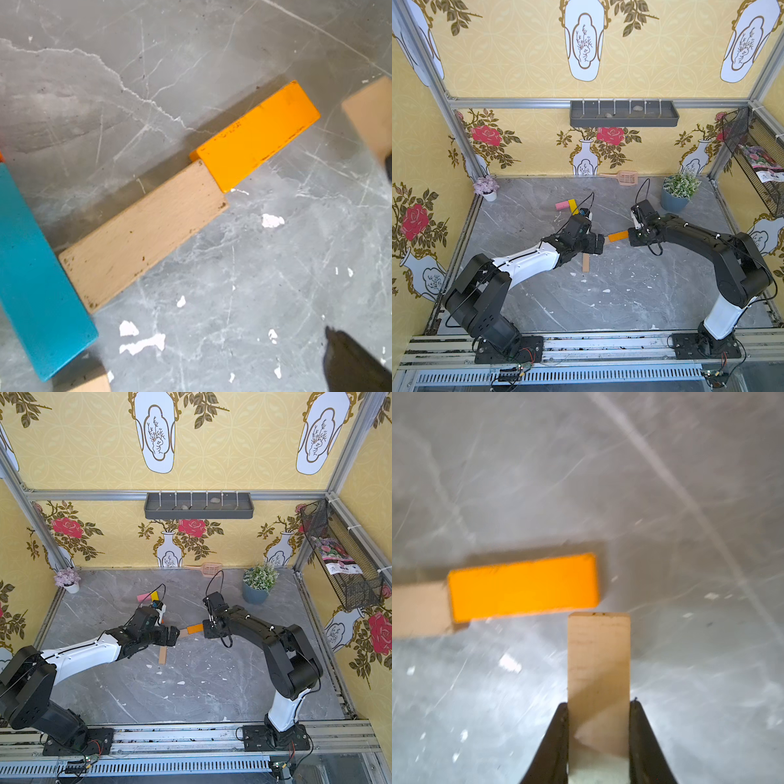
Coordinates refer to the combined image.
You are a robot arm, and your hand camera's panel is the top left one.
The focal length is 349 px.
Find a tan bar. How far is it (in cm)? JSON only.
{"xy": [142, 234], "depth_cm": 17.7}
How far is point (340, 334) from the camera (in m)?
0.091
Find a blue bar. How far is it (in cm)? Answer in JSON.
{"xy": [21, 272], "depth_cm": 16.0}
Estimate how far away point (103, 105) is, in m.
0.205
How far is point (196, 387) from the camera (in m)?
0.176
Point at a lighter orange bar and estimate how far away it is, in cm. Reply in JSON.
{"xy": [255, 134], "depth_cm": 20.7}
